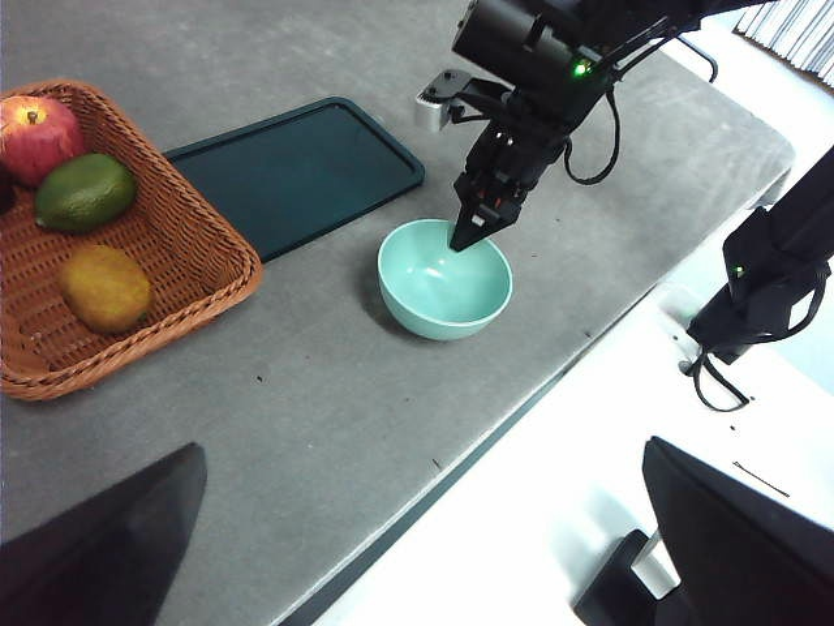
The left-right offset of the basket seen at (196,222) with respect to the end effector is 190 millimetres to the left.
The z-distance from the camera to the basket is 486 millimetres.
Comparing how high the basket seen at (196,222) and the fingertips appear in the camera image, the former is higher.
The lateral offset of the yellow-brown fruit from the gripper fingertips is 234 millimetres to the left.
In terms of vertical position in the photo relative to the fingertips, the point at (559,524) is further down.
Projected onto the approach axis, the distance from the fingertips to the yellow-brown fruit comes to 306 millimetres.
